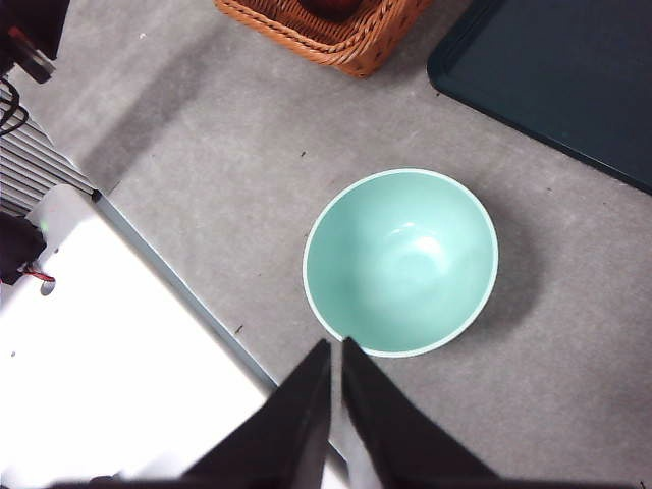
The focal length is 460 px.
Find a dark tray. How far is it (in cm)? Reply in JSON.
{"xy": [555, 68], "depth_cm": 33.7}
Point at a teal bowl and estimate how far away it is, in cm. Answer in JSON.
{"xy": [401, 252], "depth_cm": 32.7}
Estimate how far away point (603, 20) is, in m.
0.336
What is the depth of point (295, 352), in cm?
33.9
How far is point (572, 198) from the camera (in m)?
0.305
